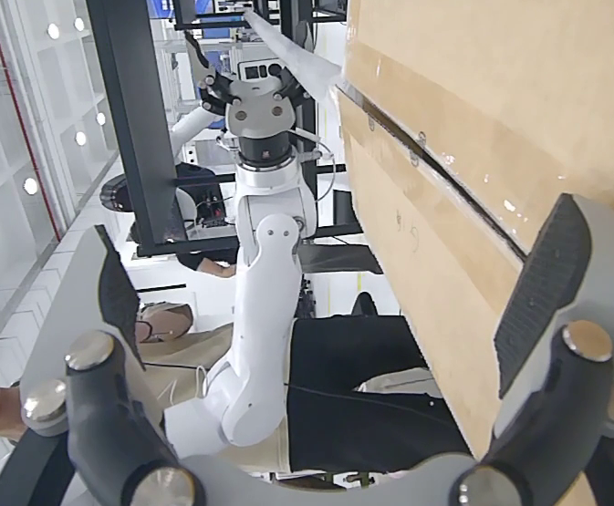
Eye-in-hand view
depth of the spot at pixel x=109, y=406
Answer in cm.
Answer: 7.6
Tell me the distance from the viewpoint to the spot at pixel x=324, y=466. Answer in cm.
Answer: 92.6
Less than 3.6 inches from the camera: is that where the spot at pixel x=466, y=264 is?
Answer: No
